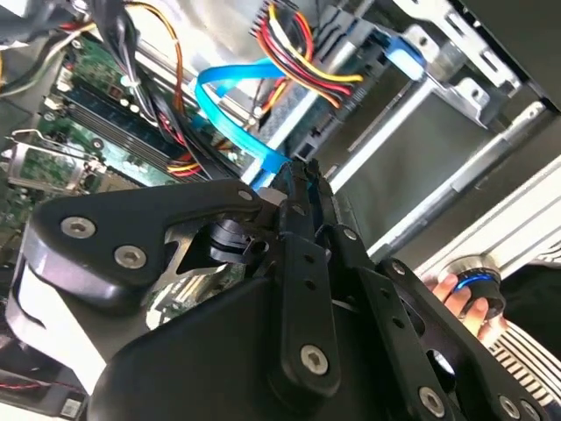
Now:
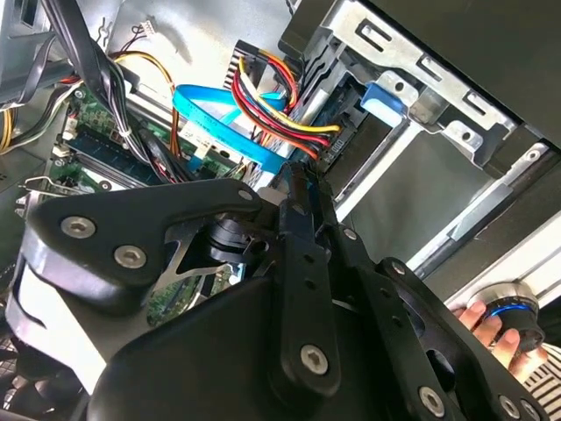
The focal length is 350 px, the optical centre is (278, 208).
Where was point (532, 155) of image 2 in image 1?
[531, 113]
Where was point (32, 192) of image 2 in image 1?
[19, 145]
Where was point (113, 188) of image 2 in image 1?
[105, 147]
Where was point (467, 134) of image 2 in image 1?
[476, 92]
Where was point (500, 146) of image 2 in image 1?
[506, 102]
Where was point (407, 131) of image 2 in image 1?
[422, 86]
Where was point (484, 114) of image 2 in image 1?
[496, 71]
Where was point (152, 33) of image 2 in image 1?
out of view
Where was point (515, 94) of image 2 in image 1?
[527, 52]
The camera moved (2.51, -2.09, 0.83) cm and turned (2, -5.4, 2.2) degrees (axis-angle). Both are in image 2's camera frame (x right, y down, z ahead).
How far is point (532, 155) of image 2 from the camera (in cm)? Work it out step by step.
Match in image 1: (531, 113)
Lens distortion: small
With the camera's turn undone = (531, 113) rotated by (-2, 5.4, -2.2) degrees = (578, 108)
Disparity in y = 108 − 155 = -47 px
Pixels from centre = 108 − 208 = -100 px
Depth = (focal length × move down − pixels from centre × move ahead) ÷ disparity = (350 × (-2.09) − (-100) × 0.83) ÷ (-47) = (-731.5 − (-83)) ÷ (-47) = -648.5 ÷ (-47) = 13.8 cm
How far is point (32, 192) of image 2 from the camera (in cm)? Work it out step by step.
Match in image 1: (19, 145)
Lens distortion: small
With the camera's turn undone = (19, 145) rotated by (-2, 5.4, -2.2) degrees = (66, 170)
Disparity in x = 66 − 32 = 34 px
Pixels from centre = 66 − 278 = -212 px
Depth = (focal length × move right − pixels from centre × move ahead) ÷ disparity = (350 × 2.51 − (-212) × 0.83) ÷ 34 = (878.5 − (-175.96)) ÷ 34 = 1054.46 ÷ 34 = 31.0 cm
